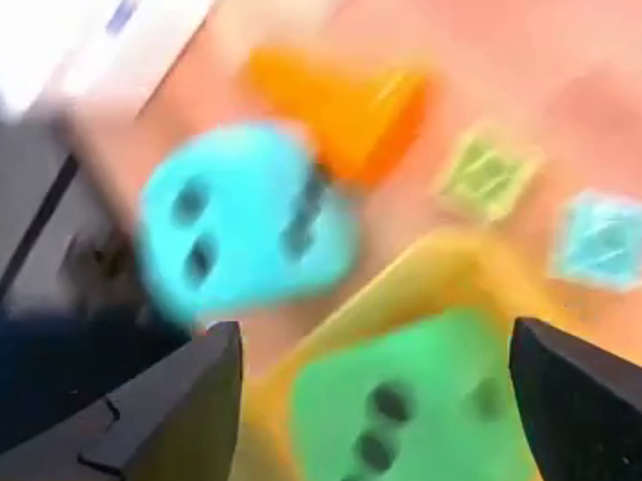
Q: pointing at the green die at pixel (x=409, y=444): required horizontal and vertical move
A: 1.8cm to the right / 8.5cm down
Q: L/R offset to the yellow tray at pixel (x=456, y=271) from the tips?
A: 3.8cm to the right
Q: Still short of the green die at pixel (x=409, y=444) after the jaws advance 3.7cm straight ahead? Yes or no?
A: yes
Q: Would moving the gripper 21cm in its pointing direction leave it still before the yellow tray? Yes or no?
A: no
